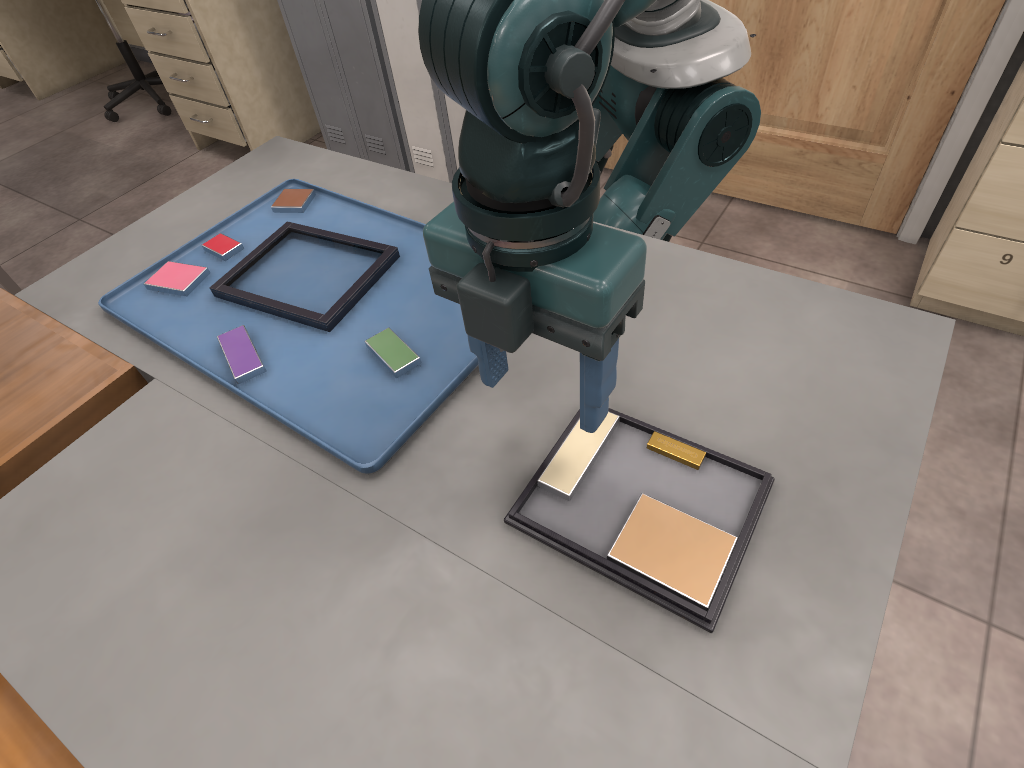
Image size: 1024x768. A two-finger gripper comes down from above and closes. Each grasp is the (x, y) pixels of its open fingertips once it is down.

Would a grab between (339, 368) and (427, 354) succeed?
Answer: No

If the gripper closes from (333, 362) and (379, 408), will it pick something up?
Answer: No

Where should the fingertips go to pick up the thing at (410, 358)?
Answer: [[369, 368], [416, 340]]

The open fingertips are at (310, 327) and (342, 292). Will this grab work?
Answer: No

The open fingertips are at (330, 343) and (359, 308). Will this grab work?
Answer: No

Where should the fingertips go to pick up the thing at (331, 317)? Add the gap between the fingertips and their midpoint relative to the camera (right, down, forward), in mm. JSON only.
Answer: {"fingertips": [[257, 327], [287, 294]], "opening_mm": 48, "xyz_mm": [-226, -70, 564]}

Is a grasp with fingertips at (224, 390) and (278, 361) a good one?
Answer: No

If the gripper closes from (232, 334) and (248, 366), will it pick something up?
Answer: No

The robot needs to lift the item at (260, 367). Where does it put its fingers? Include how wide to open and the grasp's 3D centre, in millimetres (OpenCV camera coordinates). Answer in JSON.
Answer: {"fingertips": [[215, 367], [269, 343]], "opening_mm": 48, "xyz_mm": [-238, -26, 528]}

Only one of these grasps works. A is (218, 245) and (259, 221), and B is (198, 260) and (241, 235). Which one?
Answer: B

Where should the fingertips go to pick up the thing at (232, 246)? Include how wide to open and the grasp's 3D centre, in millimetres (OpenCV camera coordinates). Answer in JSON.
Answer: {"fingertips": [[205, 261], [241, 237]], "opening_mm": 47, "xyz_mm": [-310, -145, 641]}

